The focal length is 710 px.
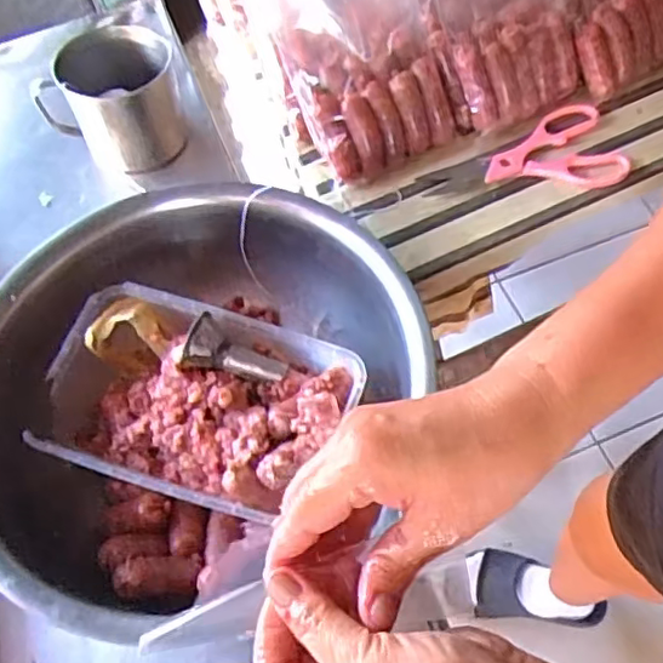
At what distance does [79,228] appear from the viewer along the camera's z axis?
2.110 feet

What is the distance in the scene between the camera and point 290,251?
2.156 feet

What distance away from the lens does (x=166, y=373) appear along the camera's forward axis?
60.2 centimetres

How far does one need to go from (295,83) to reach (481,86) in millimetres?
179

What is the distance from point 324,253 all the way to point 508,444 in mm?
370

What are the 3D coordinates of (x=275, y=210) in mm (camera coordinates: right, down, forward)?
(-48, -107, 636)

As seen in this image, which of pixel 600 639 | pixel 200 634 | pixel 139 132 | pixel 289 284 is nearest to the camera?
pixel 200 634

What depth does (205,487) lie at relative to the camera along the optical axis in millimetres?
585

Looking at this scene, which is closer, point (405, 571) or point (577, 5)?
point (405, 571)

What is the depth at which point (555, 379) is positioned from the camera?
0.303 metres

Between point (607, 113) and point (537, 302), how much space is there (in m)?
0.500

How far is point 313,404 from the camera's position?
566 millimetres

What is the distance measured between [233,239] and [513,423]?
0.433 metres

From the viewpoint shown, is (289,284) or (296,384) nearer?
(296,384)

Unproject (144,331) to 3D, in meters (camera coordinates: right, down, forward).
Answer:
(-0.160, 0.000, 0.622)

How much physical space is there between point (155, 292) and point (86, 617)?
27.5 centimetres

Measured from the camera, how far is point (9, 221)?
0.811m

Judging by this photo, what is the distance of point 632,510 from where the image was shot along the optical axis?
0.630 m

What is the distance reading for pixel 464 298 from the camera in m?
0.698

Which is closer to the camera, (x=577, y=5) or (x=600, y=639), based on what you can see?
(x=577, y=5)

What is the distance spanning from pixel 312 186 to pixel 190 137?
198mm

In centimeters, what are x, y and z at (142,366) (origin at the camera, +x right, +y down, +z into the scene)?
(-17.3, 3.3, 66.5)

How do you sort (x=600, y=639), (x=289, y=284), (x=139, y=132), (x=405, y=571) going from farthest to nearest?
1. (x=600, y=639)
2. (x=139, y=132)
3. (x=289, y=284)
4. (x=405, y=571)
